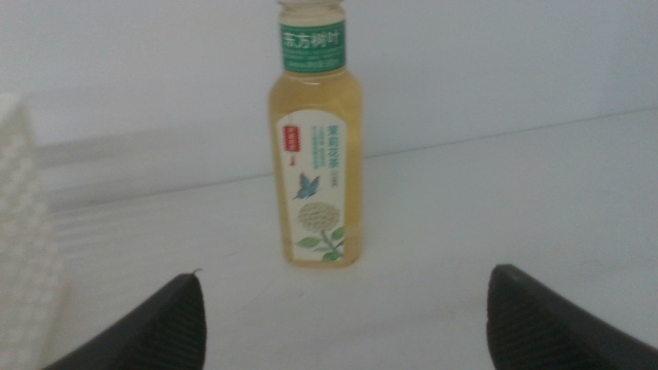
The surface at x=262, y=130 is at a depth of 0.451 m.
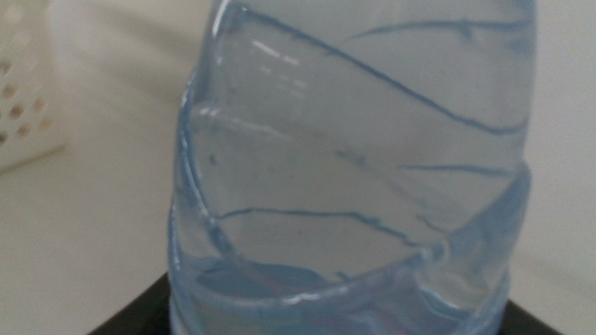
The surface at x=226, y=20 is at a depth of 0.339 m.
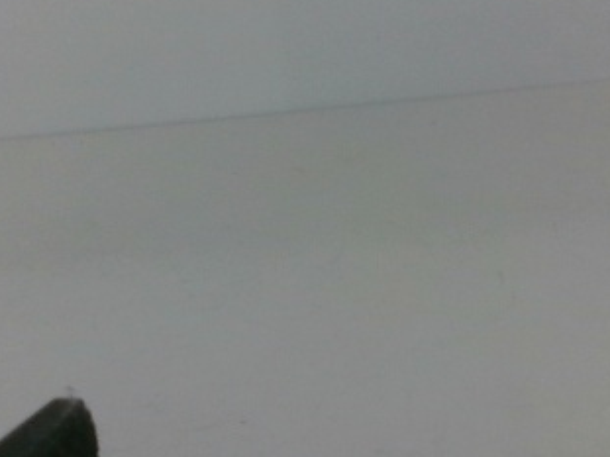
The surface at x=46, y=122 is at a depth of 0.651 m.
